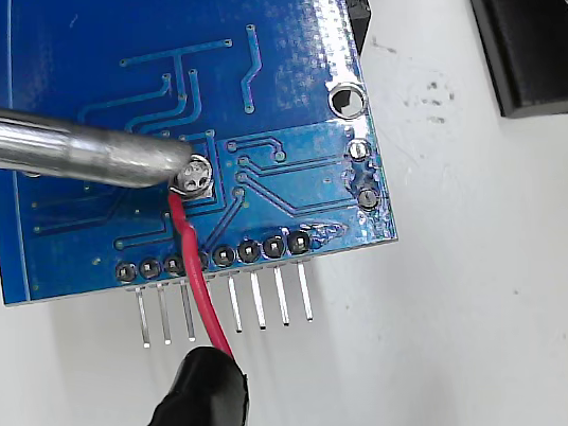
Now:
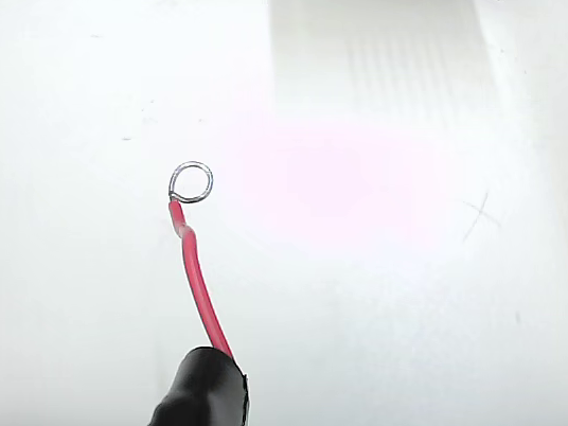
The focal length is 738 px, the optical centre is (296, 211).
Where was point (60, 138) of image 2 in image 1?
out of view
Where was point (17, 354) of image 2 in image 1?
out of view
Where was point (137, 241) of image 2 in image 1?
out of view
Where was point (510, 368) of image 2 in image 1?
out of view
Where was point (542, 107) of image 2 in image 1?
[402, 386]
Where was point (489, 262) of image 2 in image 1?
out of view
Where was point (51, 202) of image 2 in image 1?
out of view
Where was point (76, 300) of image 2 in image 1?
out of view
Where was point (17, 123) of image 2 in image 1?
out of view
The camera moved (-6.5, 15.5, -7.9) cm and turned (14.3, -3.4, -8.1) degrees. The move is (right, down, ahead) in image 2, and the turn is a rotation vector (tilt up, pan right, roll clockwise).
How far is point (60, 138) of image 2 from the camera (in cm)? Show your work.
In image 1: out of view, so can't triangulate
Depth ~ 27.1 cm
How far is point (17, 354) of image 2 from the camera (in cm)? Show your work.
In image 1: out of view, so can't triangulate
Depth ~ 23.4 cm
